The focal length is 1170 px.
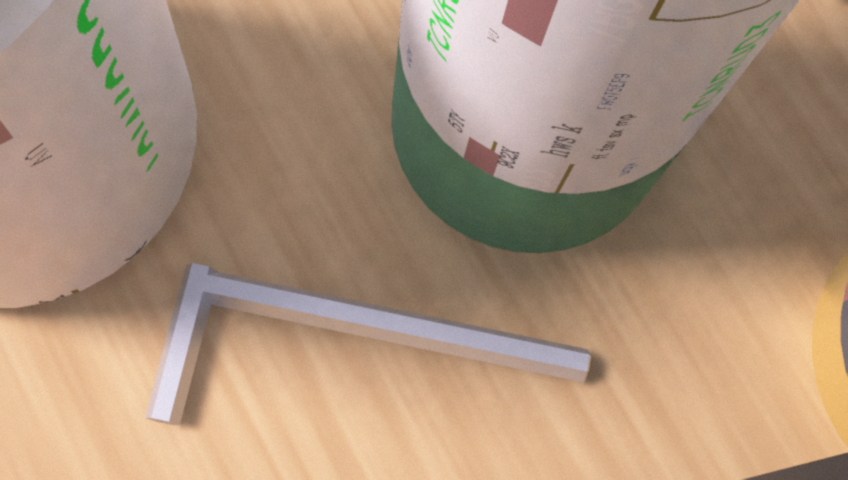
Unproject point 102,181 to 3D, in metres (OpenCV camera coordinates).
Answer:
(-0.054, -0.010, 0.196)

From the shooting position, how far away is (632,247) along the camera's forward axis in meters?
0.249

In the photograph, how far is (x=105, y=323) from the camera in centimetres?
23.7

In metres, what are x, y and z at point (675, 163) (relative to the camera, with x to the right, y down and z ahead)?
(0.055, -0.017, 0.255)

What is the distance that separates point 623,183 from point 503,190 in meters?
0.022

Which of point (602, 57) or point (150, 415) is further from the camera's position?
point (150, 415)

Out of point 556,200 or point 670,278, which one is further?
point 670,278

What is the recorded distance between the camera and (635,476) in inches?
9.27

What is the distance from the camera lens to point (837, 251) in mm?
252

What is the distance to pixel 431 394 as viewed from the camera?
23.7 centimetres

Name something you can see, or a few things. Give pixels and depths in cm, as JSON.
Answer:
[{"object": "hex key", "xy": [339, 318], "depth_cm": 23.4}]

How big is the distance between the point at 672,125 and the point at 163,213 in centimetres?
10.4

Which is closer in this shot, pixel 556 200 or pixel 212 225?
pixel 556 200

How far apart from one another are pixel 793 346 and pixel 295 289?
0.104 m

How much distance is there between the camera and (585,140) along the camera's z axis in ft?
0.604

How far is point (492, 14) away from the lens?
15.9 centimetres

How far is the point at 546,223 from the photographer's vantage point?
22.7 cm

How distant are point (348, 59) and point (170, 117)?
0.182 ft
